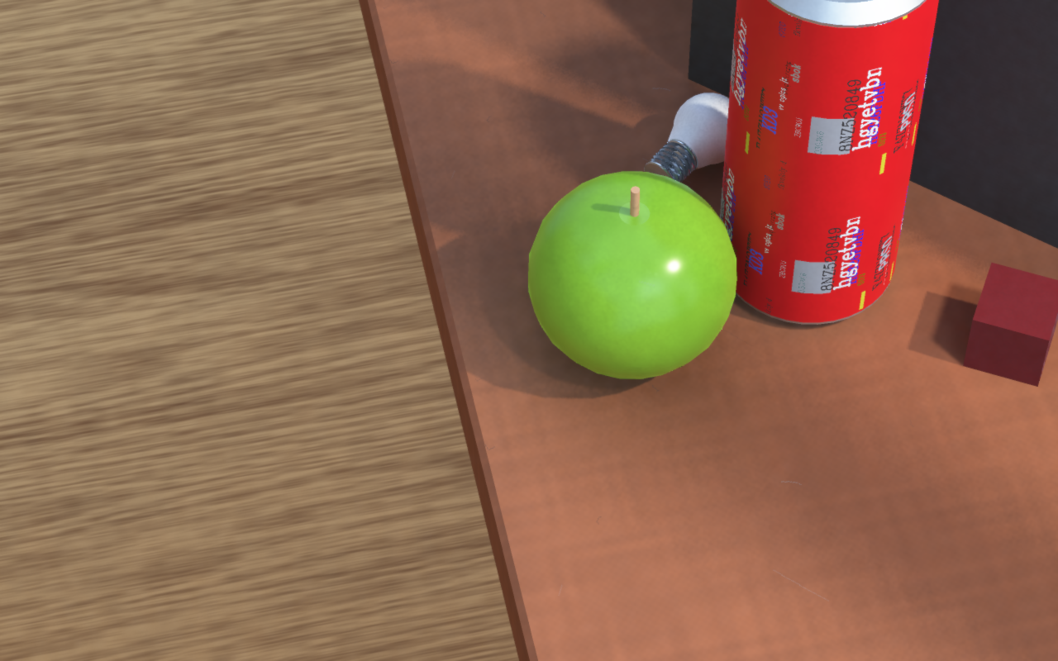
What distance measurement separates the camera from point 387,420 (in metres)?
1.694

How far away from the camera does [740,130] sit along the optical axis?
730mm

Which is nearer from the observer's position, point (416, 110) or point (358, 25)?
point (416, 110)

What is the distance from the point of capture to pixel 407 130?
0.828 m

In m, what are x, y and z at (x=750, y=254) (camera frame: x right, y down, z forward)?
(0.064, -0.022, 0.762)

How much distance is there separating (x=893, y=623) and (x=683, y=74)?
20.8cm

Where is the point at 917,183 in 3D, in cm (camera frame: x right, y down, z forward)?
(11.9, -4.5, 81.3)

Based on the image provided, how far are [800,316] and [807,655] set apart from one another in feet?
0.359

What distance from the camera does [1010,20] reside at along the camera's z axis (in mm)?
741

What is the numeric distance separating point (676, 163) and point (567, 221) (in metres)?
0.070

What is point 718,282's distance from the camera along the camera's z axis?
0.739m

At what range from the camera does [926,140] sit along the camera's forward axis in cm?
79.7

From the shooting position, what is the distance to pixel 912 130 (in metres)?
0.728

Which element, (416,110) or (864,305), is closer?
(864,305)

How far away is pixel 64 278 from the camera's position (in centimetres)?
176.7
